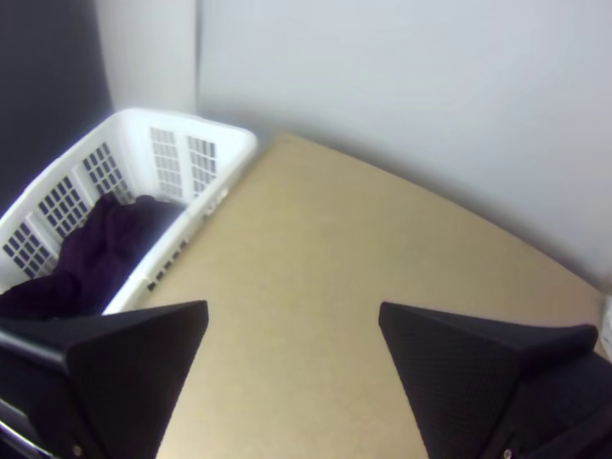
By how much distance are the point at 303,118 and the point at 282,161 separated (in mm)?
319

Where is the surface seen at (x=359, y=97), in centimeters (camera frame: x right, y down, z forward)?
(13.5, -33.1, 67.5)

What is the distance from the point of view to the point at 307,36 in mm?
607

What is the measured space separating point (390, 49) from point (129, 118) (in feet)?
2.097

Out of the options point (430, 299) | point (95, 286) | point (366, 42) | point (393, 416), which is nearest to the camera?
point (393, 416)

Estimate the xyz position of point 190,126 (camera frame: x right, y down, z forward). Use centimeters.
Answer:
(-24.1, -22.0, 56.0)

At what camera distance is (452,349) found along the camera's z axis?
6.3 cm

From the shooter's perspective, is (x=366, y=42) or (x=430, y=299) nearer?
(x=430, y=299)

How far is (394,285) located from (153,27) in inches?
40.99

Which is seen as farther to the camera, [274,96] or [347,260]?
[274,96]

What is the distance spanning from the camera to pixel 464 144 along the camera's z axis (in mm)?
635

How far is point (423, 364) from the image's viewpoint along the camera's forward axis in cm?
7.6

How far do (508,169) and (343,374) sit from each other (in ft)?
2.139

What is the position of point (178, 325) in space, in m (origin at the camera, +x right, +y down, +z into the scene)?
(-0.040, 0.030, 0.082)

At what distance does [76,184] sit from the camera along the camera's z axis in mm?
522

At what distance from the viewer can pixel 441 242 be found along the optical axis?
472mm

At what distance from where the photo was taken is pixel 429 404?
0.070 meters

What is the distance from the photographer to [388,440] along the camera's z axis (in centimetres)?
26.7

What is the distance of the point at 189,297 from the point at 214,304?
0.114 feet

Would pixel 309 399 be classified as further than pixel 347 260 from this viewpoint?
No

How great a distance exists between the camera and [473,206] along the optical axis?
0.740 meters

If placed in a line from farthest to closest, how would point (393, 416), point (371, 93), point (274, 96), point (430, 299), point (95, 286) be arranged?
1. point (274, 96)
2. point (371, 93)
3. point (95, 286)
4. point (430, 299)
5. point (393, 416)

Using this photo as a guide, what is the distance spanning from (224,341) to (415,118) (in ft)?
2.093
